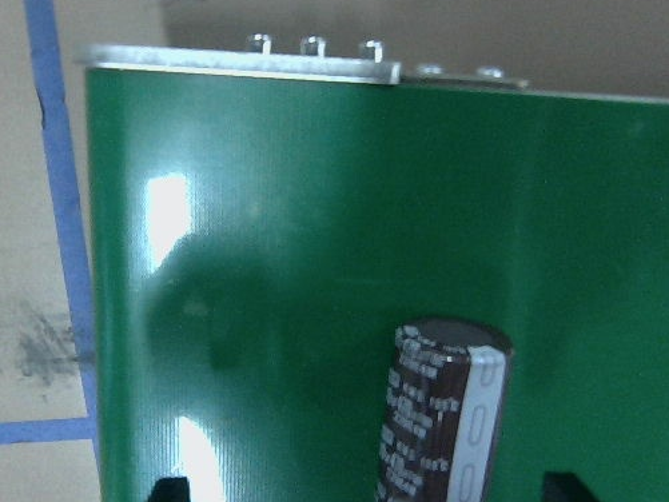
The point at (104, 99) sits 15.8 centimeters from the camera.
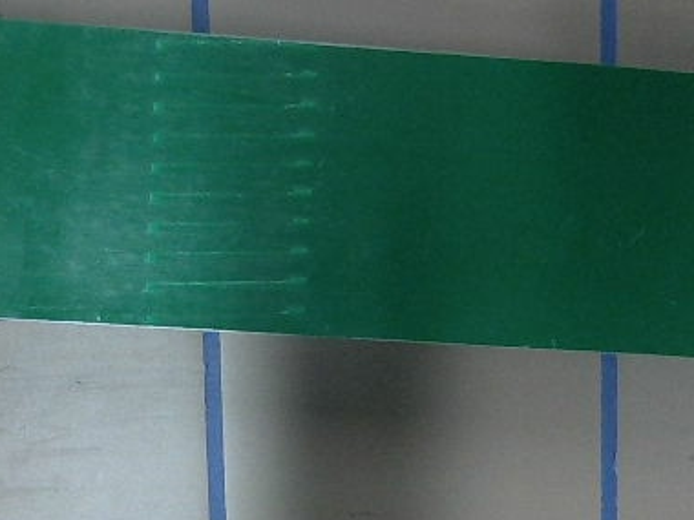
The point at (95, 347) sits 49.1 centimeters from the camera.
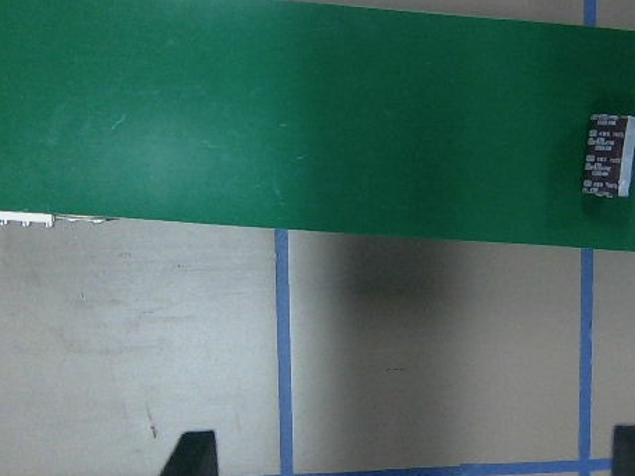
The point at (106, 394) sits 51.6 centimeters from the camera.
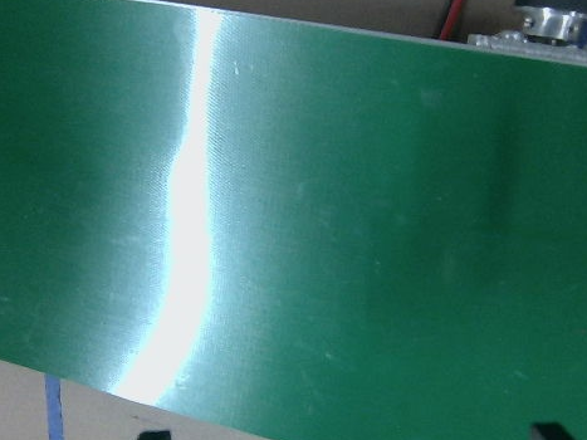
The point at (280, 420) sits 21.4 centimeters from the camera.
